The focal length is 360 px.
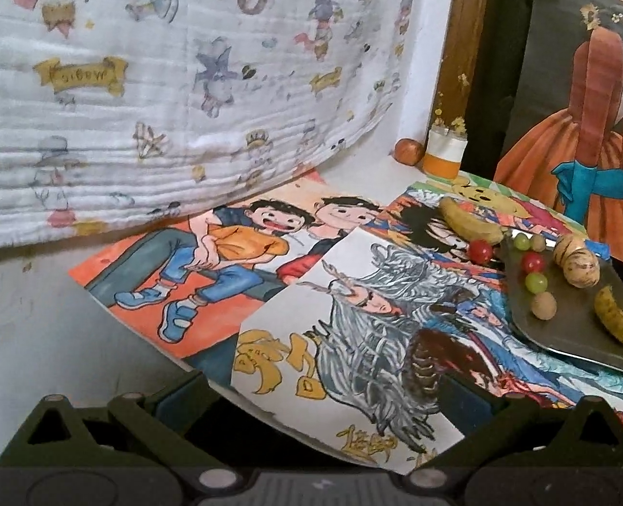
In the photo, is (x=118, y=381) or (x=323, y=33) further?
(x=323, y=33)

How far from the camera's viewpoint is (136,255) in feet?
0.932

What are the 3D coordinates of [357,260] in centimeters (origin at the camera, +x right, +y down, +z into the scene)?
(4.2, 0.6, 33.3)

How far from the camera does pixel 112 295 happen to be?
23.8 cm

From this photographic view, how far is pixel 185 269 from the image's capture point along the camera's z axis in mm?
284

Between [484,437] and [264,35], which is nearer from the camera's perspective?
[484,437]

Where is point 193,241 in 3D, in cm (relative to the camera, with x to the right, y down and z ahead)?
(-10.9, -1.2, 32.1)

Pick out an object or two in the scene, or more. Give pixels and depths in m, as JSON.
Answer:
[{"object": "cartoon-print quilted cloth", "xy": [165, 73], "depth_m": 0.243}]

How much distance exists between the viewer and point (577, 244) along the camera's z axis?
38.8 centimetres

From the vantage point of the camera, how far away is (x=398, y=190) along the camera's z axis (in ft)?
1.905

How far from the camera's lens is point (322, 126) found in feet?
1.516

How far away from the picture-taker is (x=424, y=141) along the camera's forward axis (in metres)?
0.792

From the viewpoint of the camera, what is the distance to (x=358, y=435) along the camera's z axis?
0.164 meters

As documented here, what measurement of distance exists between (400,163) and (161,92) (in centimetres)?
59.9

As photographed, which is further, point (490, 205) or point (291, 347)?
point (490, 205)

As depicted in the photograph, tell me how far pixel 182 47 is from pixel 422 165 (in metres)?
0.592

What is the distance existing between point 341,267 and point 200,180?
155mm

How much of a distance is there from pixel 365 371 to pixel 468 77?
0.740 metres
